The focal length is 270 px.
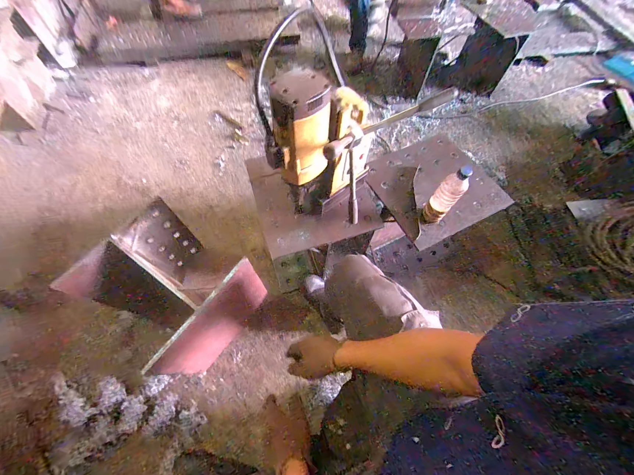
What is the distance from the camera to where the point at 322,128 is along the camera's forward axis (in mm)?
576

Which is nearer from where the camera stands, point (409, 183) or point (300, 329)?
point (409, 183)

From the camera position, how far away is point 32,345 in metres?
1.149

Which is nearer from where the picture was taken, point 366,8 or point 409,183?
point 409,183

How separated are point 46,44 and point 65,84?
304mm

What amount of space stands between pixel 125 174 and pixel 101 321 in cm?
86.2

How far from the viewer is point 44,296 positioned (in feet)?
3.943

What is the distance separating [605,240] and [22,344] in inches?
74.49

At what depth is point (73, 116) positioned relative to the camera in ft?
5.677

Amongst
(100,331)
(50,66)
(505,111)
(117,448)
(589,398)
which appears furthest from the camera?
(50,66)

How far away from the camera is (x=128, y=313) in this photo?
107.5 cm

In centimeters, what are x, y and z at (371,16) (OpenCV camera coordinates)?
(41.4, -166.7, 202.0)

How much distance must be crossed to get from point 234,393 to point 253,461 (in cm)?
22.9

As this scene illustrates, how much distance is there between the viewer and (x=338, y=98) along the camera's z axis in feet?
1.836

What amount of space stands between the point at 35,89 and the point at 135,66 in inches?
24.93

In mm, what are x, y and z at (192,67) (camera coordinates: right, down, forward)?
(-938, -1284, 2021)

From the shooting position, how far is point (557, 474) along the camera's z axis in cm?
27.1

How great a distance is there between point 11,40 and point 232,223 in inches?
68.13

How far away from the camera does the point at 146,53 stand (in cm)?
199.0

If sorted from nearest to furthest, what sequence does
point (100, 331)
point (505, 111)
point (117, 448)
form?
1. point (117, 448)
2. point (100, 331)
3. point (505, 111)

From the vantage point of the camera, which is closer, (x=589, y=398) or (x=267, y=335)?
(x=589, y=398)

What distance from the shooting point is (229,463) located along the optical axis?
3.082 feet

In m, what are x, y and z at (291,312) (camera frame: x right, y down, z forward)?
(-0.110, 0.329, 1.172)
